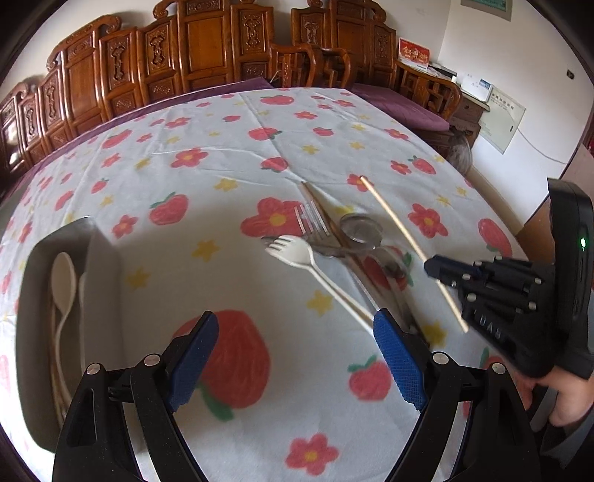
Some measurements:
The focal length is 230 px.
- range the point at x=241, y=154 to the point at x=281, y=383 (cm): 28
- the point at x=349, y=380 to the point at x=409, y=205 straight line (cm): 22
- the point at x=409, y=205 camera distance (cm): 26
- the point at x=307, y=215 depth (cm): 23
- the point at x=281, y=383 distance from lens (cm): 14
